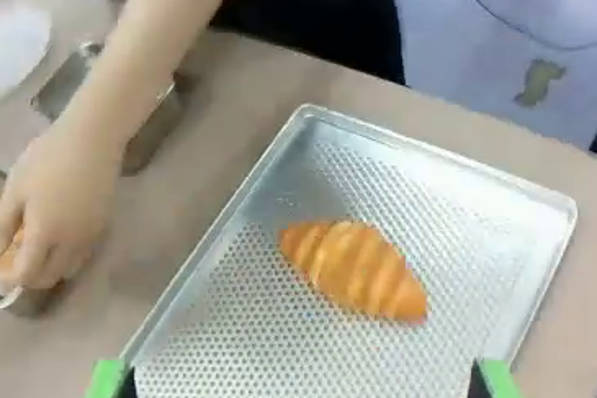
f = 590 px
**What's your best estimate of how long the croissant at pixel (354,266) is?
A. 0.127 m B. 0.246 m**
A.

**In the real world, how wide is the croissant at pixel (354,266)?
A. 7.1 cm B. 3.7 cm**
A.

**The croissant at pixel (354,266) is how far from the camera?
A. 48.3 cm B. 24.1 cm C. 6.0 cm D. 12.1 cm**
A.

